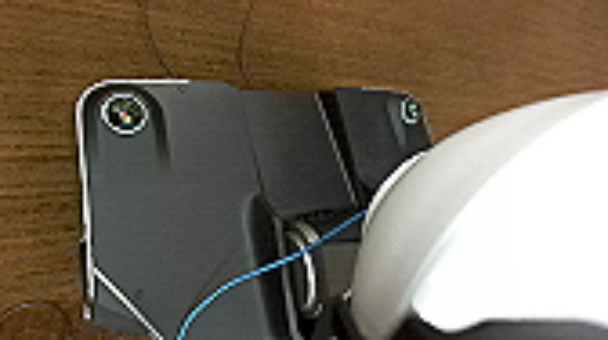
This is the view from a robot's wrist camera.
- From the camera, how far is the point at (291, 283)?
A: 435 millimetres
B: 770 millimetres
- A
- From the camera, how far is the white bowl near (508, 226)?
A: 53 millimetres
B: 104 millimetres
C: 27 millimetres
- B
- From the camera, how far is the point at (370, 121)?
A: 1253 millimetres
B: 656 millimetres
- B
- From the camera, how far is the point at (211, 262)?
A: 435 millimetres
B: 250 millimetres
- A
- From the camera, how far is the point at (291, 240)?
A: 2026 millimetres
B: 939 millimetres
C: 435 millimetres
D: 4375 millimetres
- C
- From the camera, how far is the point at (497, 207)?
A: 50 millimetres
B: 104 millimetres
C: 24 millimetres
- B
- Where along the depth axis is the point at (421, 200), counting from the camera?
A: 124 millimetres
B: 230 millimetres
C: 67 millimetres
D: 36 millimetres
- A
